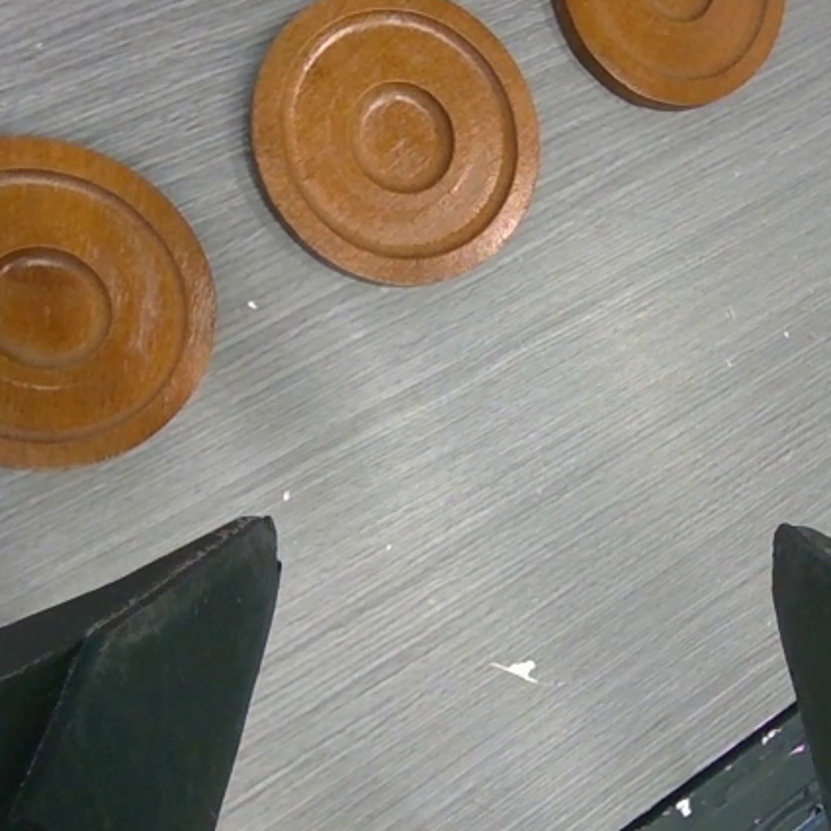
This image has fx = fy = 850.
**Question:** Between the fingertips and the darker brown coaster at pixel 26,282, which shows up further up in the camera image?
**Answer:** the darker brown coaster at pixel 26,282

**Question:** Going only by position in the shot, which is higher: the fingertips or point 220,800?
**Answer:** the fingertips

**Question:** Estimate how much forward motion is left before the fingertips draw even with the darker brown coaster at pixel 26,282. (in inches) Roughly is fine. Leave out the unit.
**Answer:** 5

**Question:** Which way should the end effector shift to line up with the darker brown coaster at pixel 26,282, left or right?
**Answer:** left

